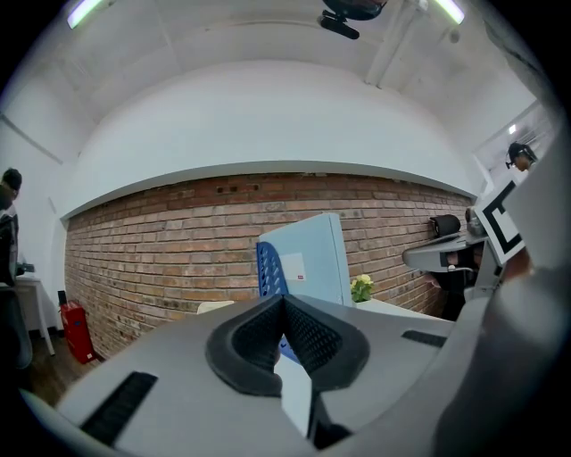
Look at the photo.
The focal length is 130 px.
Find the distance between the folder near (308, 263) and the camera.
approximately 0.252 meters
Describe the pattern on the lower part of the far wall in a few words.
rows of reddish-brown bricks
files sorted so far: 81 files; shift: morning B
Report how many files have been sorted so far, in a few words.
81 files
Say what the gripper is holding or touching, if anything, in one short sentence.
The gripper seems to be holding a white object between its black fingers.
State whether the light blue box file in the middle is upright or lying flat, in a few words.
upright, leaning slightly
